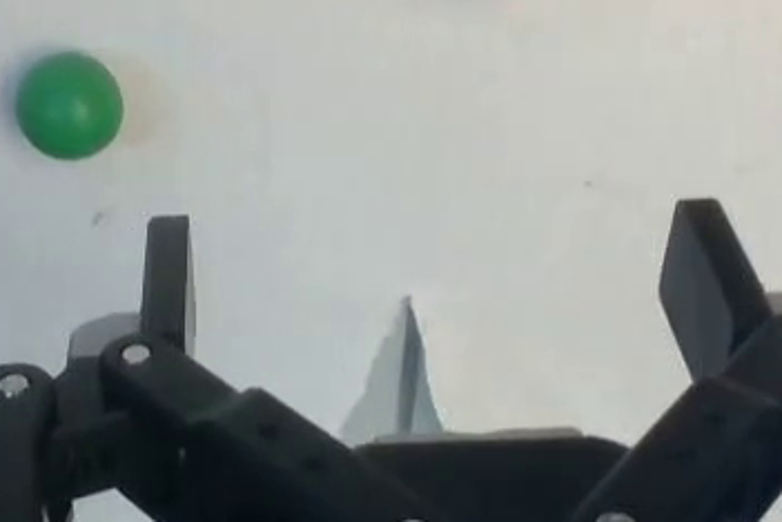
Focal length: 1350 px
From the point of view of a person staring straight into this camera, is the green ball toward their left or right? Right
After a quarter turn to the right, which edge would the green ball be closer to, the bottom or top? Top
